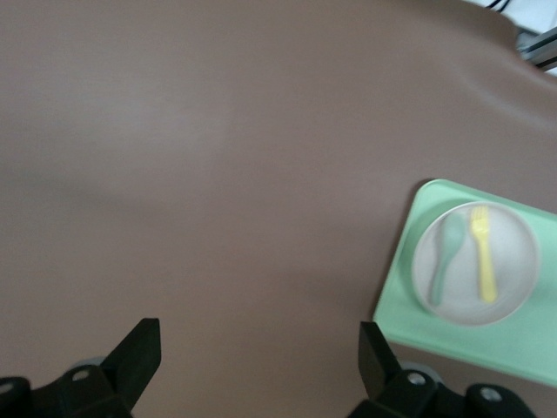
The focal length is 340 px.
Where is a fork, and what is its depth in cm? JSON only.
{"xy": [483, 261], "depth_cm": 51.7}
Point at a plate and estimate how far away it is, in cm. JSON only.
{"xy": [514, 252], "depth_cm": 51.9}
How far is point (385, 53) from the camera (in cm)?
50.5
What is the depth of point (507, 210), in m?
0.506
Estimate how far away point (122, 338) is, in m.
0.533
